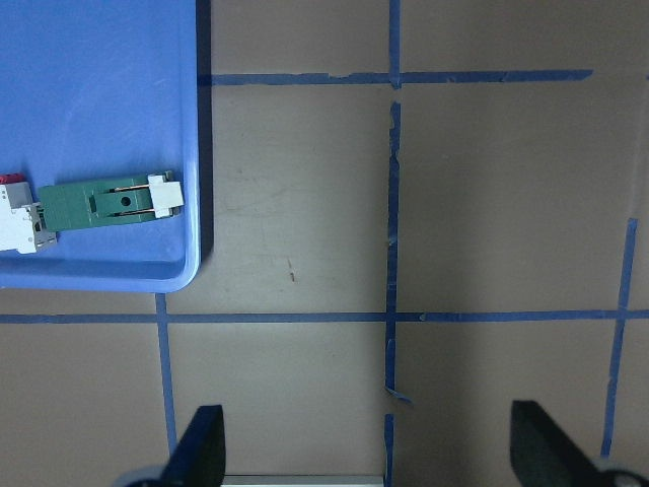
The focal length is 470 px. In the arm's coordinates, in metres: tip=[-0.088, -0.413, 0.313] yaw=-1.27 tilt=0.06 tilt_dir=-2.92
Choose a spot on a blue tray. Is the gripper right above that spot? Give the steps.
Blue tray: pixel (97, 73)
Going straight down, the gripper lands at: (343, 248)
Offset right in the picture: about -0.229 m
Offset up in the picture: about 0.175 m
Picture right, in the arm's axes = (cos(yaw), sin(yaw)) = (cos(-1.27), sin(-1.27)) = (0.296, -0.955)
Picture up, in the arm's axes = (-sin(yaw), cos(yaw)) = (0.955, 0.296)
Move = offset right * picture right + offset up * picture up = -0.229 * (0.296, -0.955) + 0.175 * (0.955, 0.296) = (0.099, 0.270) m
New position = tip + move = (-0.088, -0.413) + (0.099, 0.270) = (0.011, -0.143) m
Length of the move = sqrt(0.099^2 + 0.270^2) = 0.288 m
Lined up (within 0.02 m)? 0.288 >= 0.02, so no
